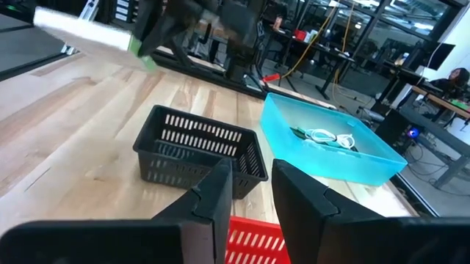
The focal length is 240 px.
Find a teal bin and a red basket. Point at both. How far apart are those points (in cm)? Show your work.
Teal bin: at (368, 166), depth: about 43.2 cm
Red basket: at (255, 245), depth: about 22.2 cm
Difference in the image plane: about 22.9 cm
Depth difference = 43.2 - 22.2 = 21.0 cm
Distance = sqrt(difference in the image plane^2 + depth difference^2) = sqrt(22.9^2 + 21.0^2) = 31.1 cm
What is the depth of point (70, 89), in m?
0.39
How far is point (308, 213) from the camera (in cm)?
7.2
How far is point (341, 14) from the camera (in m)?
4.04
